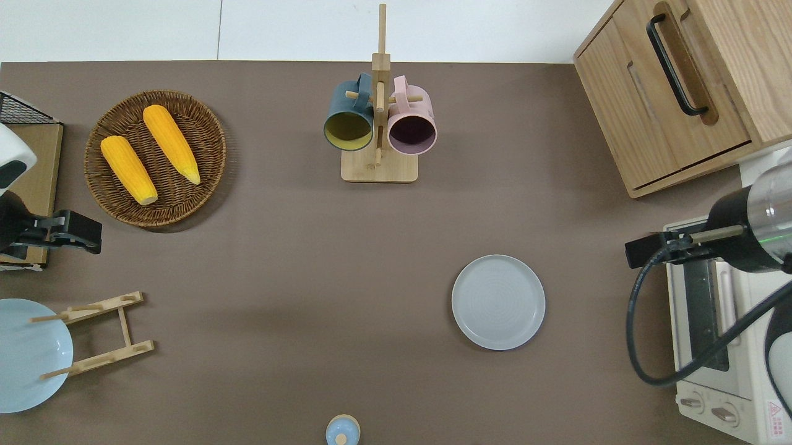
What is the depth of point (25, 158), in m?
0.398
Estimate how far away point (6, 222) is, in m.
0.421
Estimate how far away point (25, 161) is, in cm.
39.8
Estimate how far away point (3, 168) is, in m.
0.385
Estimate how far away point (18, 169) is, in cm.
39.7
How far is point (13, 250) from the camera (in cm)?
53.0
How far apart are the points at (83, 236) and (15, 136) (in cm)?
12.9
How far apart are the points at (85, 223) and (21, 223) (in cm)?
5.9
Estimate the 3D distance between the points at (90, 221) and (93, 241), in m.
0.025
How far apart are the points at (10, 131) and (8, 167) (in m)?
0.040
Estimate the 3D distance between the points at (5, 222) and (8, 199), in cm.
2.3
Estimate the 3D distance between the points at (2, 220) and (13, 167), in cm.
6.4
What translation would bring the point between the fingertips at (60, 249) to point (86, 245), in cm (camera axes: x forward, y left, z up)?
-3.7, -6.0, 0.7
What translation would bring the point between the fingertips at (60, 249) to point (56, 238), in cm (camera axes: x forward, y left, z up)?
-5.7, -4.0, 1.7
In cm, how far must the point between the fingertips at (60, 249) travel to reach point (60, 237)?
7.7
